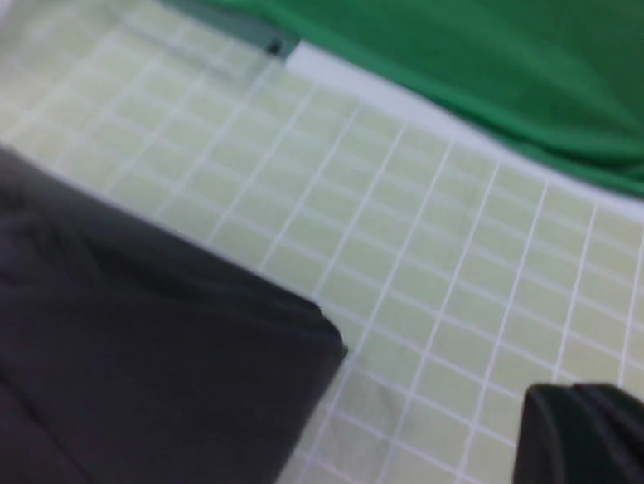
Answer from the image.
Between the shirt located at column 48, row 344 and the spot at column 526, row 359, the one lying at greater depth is the spot at column 526, row 359.
